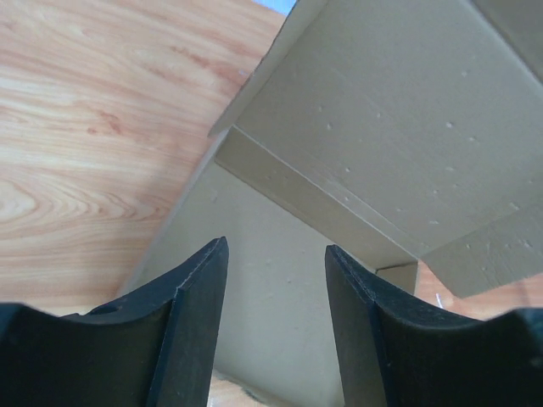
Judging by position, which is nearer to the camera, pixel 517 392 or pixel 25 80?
pixel 517 392

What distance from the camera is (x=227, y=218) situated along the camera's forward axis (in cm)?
33.5

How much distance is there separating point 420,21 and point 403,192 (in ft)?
0.487

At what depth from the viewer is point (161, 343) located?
68 millimetres

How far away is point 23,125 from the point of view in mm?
266

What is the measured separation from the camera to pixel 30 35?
0.291 meters

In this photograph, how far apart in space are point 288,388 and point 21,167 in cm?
29.9

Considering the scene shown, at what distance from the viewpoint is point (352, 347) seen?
0.303ft

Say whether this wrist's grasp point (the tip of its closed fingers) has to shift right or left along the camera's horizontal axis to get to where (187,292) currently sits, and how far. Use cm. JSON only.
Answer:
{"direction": "left", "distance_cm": 2.3}

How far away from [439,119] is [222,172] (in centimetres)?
20.7

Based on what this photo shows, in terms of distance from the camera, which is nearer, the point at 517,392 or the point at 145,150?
the point at 517,392

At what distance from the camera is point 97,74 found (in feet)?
1.021

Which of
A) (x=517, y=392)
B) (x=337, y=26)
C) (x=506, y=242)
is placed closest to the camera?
(x=517, y=392)

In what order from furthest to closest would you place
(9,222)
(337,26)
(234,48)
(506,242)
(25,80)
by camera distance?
(234,48), (506,242), (25,80), (9,222), (337,26)

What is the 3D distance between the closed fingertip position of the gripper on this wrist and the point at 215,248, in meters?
0.030

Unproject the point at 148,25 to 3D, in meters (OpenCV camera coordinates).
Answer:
(-0.139, -0.197, 0.357)

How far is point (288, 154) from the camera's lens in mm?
312

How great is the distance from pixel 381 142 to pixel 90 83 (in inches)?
10.61

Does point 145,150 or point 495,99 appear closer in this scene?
point 495,99

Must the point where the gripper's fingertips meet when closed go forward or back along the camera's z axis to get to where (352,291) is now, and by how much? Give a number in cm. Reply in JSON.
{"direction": "back", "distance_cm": 5.6}

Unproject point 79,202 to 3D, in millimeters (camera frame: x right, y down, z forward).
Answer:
(-163, -4, 271)

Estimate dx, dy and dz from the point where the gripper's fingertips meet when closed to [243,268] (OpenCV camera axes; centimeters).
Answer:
(-3.2, 4.2, 17.7)

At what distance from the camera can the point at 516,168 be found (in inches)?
10.24

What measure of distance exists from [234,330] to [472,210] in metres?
0.244

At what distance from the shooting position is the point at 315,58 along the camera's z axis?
9.35 inches

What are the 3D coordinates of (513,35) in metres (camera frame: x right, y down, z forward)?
(0.144, -0.104, 0.199)

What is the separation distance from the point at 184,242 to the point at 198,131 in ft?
0.396
